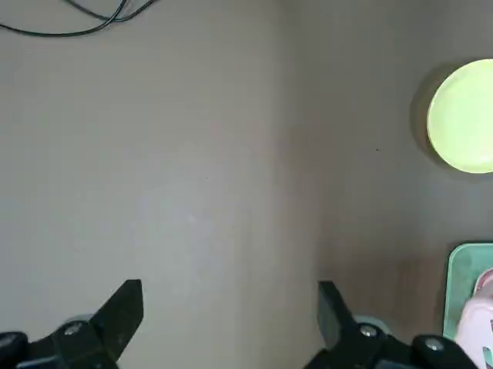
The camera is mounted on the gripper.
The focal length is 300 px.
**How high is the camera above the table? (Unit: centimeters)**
The camera is at 52.8 cm.

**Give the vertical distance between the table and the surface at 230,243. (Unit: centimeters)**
It's 0.0 cm up.

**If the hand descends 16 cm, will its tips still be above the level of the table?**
Yes.

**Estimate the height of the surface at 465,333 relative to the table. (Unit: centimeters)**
It's 17.6 cm up.

